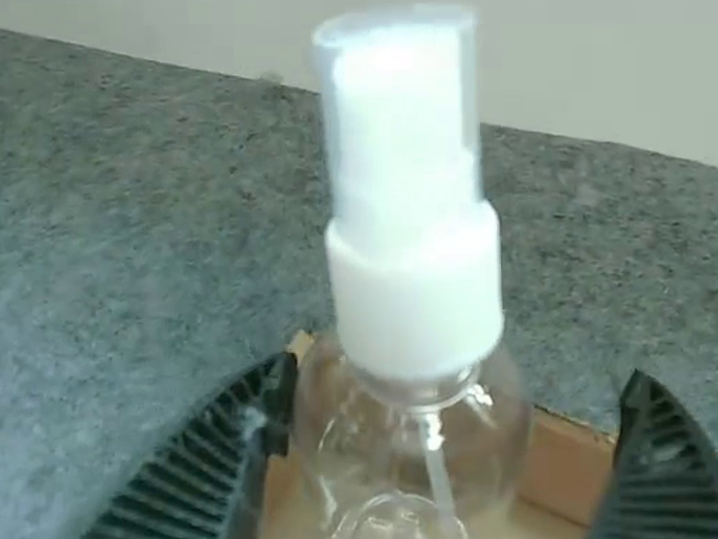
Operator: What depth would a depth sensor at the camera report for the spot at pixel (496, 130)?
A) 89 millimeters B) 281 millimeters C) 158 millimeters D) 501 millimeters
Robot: B)
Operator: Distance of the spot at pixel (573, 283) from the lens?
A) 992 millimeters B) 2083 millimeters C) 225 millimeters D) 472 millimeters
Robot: C)
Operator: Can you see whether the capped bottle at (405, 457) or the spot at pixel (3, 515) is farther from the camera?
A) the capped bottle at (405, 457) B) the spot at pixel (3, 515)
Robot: B)
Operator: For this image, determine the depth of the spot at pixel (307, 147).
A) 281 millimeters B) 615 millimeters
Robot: A)
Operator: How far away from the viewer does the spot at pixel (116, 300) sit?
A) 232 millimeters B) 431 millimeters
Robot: A)
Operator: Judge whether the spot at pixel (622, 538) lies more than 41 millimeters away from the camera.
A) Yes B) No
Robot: A)
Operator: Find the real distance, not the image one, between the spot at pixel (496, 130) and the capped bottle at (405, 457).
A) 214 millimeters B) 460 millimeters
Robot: A)
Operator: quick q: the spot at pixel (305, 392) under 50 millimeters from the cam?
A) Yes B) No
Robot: B)
